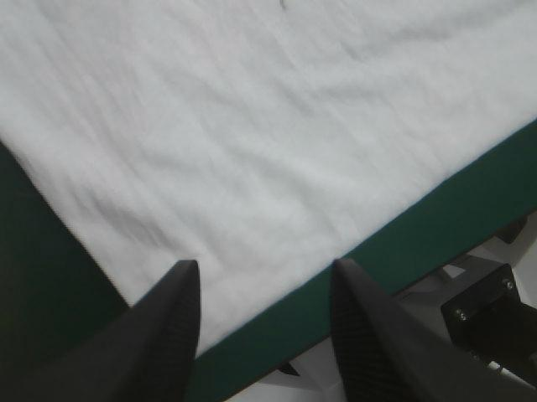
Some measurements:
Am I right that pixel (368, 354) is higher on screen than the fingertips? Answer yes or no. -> No
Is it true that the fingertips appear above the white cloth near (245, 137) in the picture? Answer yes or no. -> No
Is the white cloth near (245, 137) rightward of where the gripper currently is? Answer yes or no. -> No
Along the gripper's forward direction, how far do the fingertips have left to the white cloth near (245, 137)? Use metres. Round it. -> 0.09 metres
